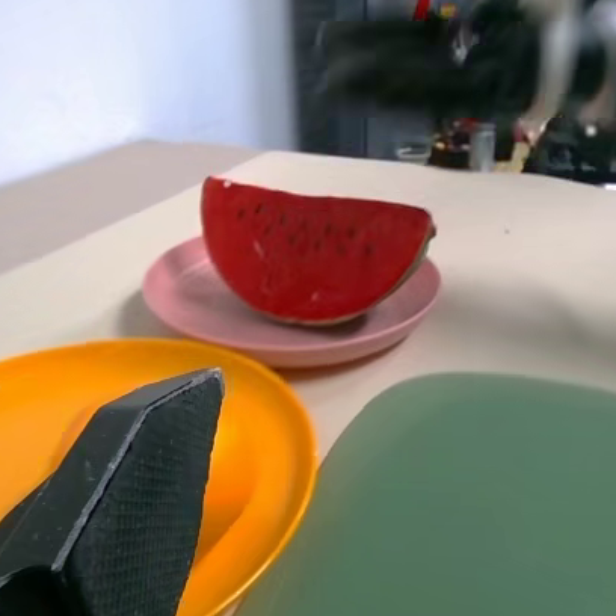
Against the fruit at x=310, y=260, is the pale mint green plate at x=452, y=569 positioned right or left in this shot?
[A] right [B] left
A
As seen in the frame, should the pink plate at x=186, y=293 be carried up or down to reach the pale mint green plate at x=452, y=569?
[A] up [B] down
B
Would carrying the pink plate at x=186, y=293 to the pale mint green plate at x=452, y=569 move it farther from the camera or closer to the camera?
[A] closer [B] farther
A
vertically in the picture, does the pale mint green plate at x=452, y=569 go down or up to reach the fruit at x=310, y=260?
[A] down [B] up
B
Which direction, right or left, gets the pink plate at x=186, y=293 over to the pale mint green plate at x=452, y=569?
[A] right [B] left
A
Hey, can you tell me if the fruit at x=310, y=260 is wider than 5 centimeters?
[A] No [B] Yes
B
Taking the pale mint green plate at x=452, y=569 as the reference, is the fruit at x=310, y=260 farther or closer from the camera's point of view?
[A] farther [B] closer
A
